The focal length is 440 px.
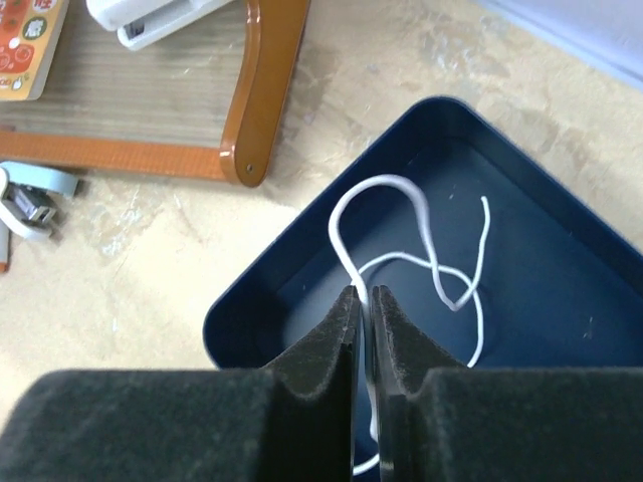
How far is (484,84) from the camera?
261mm

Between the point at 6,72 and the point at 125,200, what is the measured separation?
136 millimetres

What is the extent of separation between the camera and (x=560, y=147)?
240mm

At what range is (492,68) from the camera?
0.261 m

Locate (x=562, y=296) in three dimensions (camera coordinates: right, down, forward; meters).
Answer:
(0.131, 0.030, 0.224)

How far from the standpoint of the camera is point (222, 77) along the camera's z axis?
1.077 feet

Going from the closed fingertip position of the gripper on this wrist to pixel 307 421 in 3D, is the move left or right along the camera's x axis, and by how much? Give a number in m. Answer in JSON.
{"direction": "left", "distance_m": 0.016}

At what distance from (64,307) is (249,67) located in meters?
0.227

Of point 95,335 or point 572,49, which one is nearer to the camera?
point 572,49

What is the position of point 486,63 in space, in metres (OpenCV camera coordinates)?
(0.103, -0.111, 0.263)

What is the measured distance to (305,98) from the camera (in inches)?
11.94

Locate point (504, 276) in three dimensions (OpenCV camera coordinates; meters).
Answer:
(0.104, 0.020, 0.237)

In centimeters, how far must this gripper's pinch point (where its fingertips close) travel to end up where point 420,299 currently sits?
11.3

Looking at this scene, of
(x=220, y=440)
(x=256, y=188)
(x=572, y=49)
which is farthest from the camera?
(x=256, y=188)

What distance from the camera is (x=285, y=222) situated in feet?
0.963

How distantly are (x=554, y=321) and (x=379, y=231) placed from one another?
112 millimetres

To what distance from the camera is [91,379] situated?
0.119 feet

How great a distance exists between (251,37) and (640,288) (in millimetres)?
256

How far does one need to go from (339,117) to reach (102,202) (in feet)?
0.633

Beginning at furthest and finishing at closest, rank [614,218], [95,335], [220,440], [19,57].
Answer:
[19,57], [95,335], [614,218], [220,440]

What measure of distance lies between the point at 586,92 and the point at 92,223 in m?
0.352

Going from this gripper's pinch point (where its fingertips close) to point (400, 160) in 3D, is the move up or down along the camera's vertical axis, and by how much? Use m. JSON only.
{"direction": "up", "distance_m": 0.065}

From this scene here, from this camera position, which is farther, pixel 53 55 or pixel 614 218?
pixel 53 55

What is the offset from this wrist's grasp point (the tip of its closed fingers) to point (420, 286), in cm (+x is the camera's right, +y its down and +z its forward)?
(4.3, 0.9, 10.4)

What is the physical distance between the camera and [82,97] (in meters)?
0.373

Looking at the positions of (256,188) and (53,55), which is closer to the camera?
(256,188)

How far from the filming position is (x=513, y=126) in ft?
0.823
